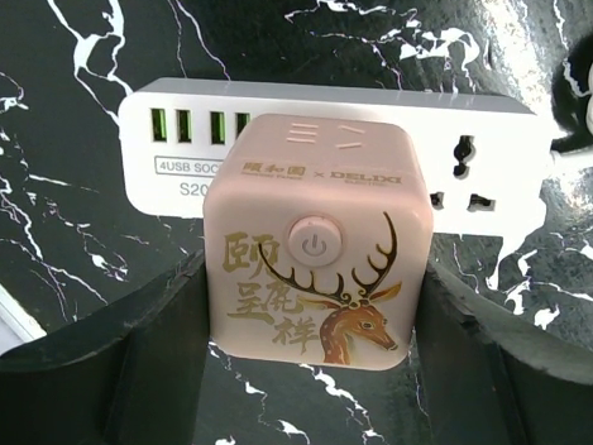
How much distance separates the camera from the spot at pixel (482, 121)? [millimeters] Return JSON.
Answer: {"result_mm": 171}
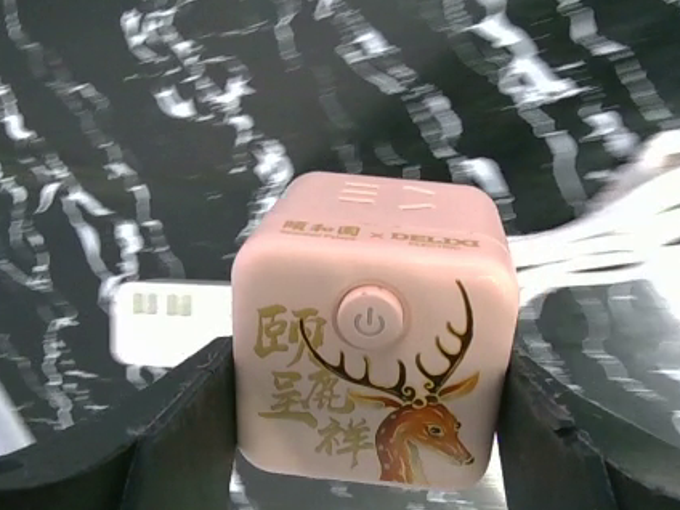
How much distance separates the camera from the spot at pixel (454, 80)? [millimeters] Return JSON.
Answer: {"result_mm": 354}
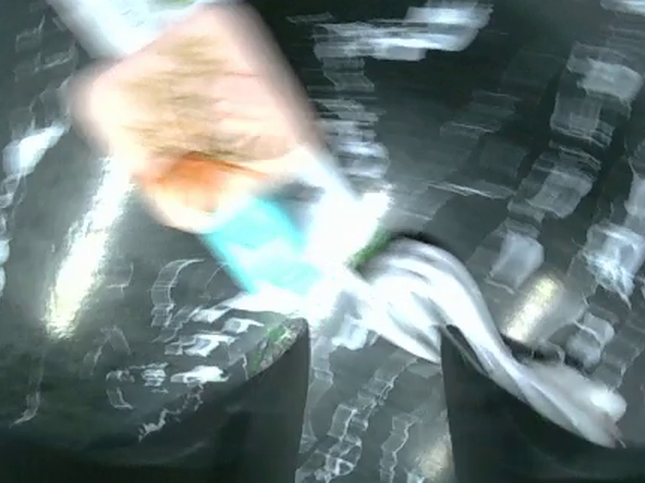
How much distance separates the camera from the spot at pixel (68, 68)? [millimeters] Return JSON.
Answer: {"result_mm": 268}
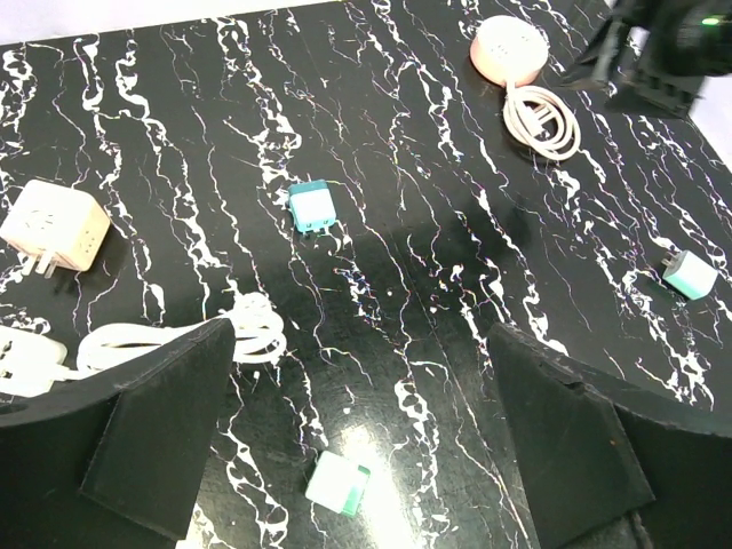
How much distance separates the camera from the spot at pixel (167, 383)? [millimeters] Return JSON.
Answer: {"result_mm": 101}
